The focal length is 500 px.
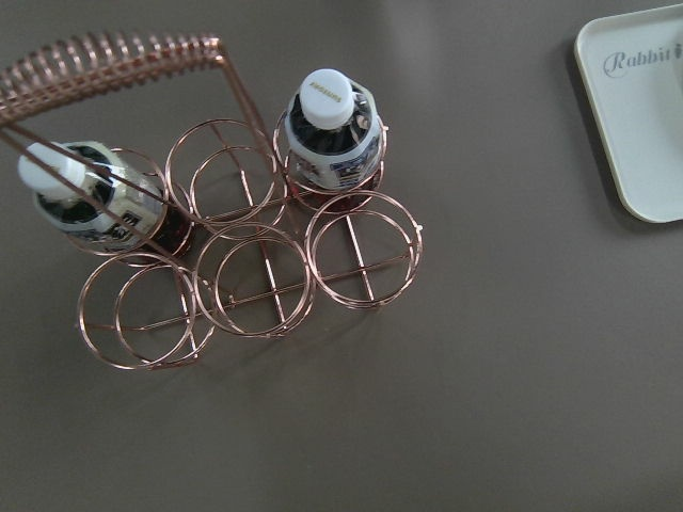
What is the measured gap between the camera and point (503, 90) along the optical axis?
1.676 ft

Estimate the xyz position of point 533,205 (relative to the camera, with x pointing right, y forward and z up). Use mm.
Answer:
(188, 489, 53)

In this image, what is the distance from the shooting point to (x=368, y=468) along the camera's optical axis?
1.472 ft

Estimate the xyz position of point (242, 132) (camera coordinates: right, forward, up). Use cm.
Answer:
(-10.2, 50.8, 12.9)

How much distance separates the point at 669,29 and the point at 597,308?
12.21 inches

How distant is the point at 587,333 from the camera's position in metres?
0.47

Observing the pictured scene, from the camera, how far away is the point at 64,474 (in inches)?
17.83

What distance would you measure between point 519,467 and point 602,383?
0.360 ft

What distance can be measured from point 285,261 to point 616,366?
0.33 metres

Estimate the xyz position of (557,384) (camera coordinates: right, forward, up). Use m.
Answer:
(0.199, 0.459, -0.116)

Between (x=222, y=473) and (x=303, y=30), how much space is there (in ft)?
1.47

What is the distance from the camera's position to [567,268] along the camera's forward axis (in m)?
0.48

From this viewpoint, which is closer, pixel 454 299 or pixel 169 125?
pixel 454 299

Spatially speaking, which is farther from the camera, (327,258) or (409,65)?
(409,65)

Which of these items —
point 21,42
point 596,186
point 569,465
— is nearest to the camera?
point 569,465

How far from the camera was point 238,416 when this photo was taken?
459mm

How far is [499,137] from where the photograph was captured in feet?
1.65

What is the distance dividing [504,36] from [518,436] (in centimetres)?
40.2

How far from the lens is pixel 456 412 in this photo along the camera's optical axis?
1.497 feet

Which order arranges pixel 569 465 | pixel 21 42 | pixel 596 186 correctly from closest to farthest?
pixel 569 465
pixel 596 186
pixel 21 42

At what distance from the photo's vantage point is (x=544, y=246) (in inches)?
18.95

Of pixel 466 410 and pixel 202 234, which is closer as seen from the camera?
pixel 466 410

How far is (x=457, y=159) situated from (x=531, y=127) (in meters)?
0.08
